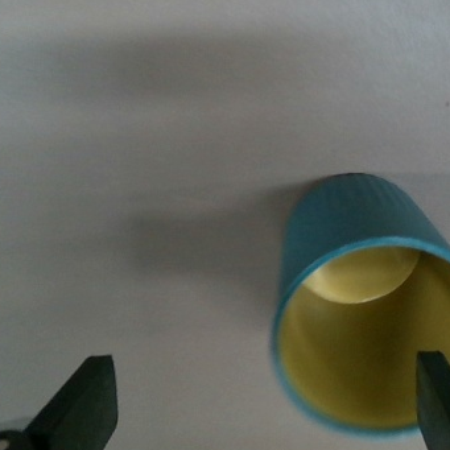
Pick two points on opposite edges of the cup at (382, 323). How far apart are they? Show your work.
True span ≈ 11.9 cm
Opposite edges: (357, 175), (401, 432)
Apparent span = √((401 − 357)² + (432 − 175)²) = 261 px
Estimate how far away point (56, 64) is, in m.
0.257
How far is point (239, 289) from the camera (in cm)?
28.9
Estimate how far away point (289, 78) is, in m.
0.259
